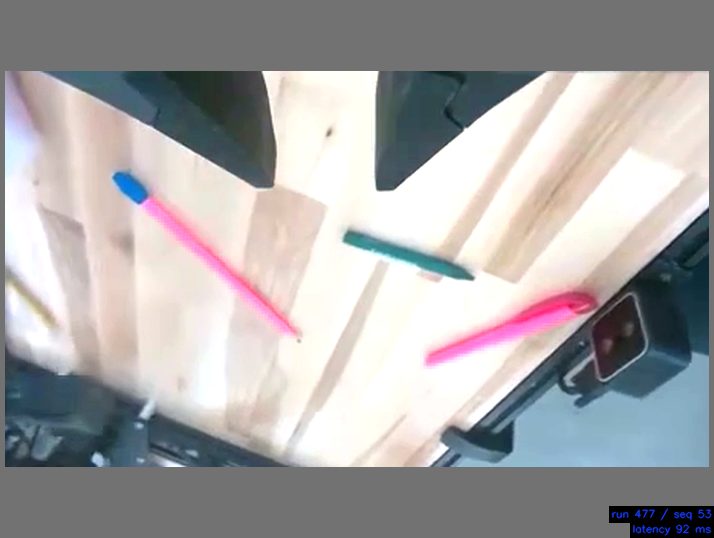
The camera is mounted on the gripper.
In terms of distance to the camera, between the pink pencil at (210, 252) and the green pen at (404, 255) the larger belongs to the pink pencil.
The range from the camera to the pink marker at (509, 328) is 33.8 centimeters.
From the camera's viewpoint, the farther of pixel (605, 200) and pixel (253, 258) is pixel (253, 258).
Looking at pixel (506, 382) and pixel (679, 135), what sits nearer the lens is pixel (679, 135).
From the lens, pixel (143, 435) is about 59.4 centimeters away.
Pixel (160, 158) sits 32.7 centimeters from the camera.
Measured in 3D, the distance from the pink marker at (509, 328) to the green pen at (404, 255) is 9.1 centimeters.
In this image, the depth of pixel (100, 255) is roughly 41.6 centimeters.
